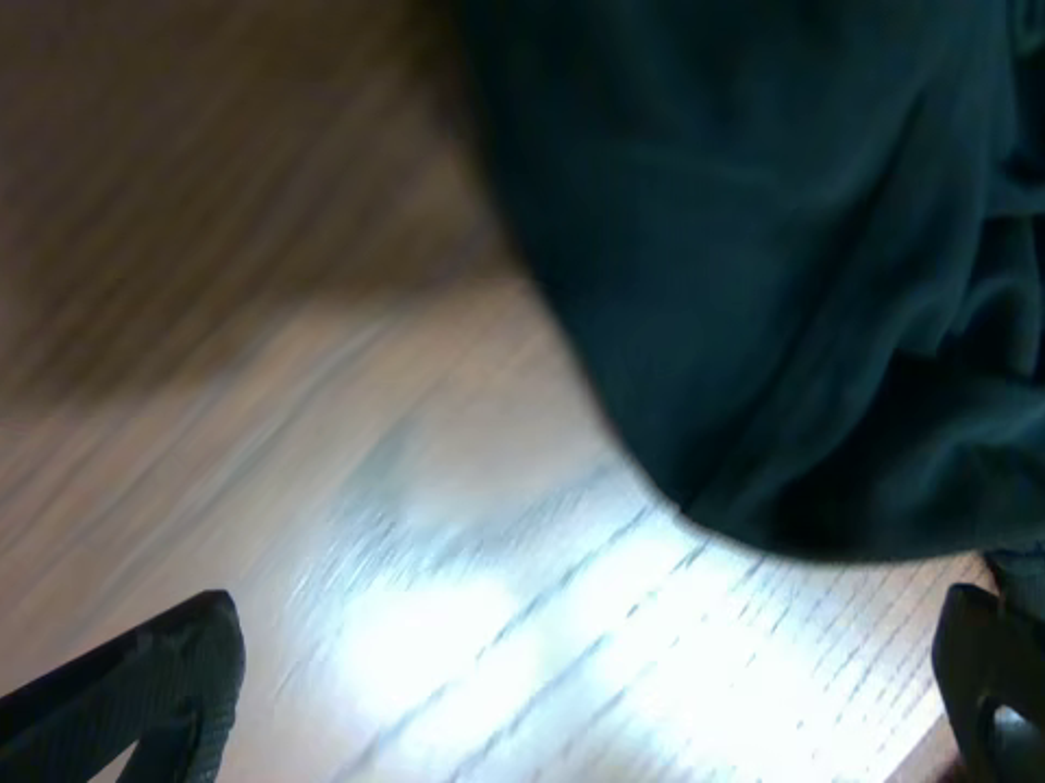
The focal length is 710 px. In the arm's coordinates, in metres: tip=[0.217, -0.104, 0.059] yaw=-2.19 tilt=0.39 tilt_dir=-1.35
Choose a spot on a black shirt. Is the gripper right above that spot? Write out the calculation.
Black shirt: pixel (874, 259)
Spot straight below the gripper: (500, 496)
Error right in the picture ≈ 0.090 m
Error up in the picture ≈ 0.056 m
Picture right, in the arm's axes = (cos(yaw), sin(yaw)) = (cos(-2.19), sin(-2.19)) = (-0.580, -0.814)
Picture up, in the arm's axes = (-sin(yaw), cos(yaw)) = (0.814, -0.580)
Move = error right × picture right + error up × picture up = 0.090 × (-0.580, -0.814) + 0.056 × (0.814, -0.580) = (-0.007, -0.106) m
Target = tip + move = (0.217, -0.104) + (-0.007, -0.106) = (0.210, -0.210) m
Length of the move = √((-0.007)² + (-0.106)²) = 0.106 m
Lined up (within 0.02 m)? 0.106 ≥ 0.02, so no
